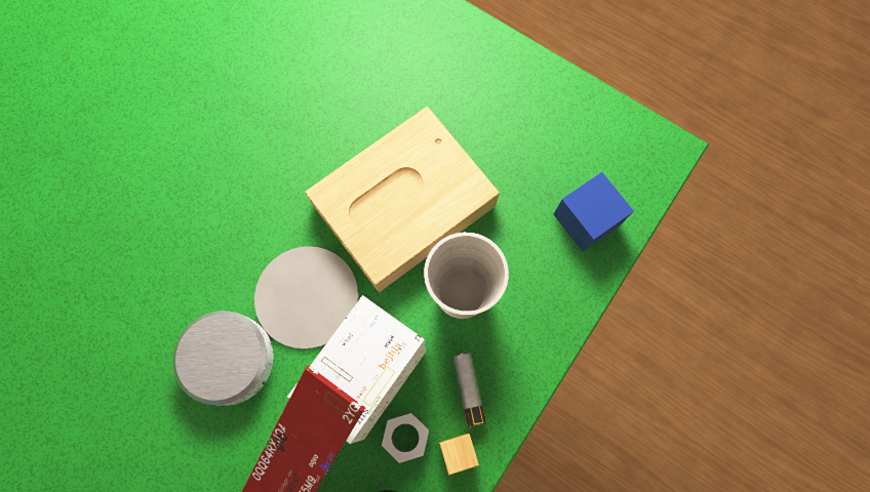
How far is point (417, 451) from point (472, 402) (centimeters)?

6.6

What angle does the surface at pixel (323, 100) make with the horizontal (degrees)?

0

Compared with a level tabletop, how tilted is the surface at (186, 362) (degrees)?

0

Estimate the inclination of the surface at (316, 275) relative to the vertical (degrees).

90

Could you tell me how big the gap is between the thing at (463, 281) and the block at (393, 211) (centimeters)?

2.1

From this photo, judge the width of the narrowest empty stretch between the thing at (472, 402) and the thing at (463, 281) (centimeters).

3.3

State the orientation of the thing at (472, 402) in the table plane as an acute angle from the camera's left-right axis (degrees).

79

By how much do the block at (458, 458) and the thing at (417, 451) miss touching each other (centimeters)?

1.2

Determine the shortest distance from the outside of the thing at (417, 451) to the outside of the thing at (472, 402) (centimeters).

3.4

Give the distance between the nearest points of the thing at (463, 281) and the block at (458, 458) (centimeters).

10.3

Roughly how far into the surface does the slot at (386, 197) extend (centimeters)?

0.6

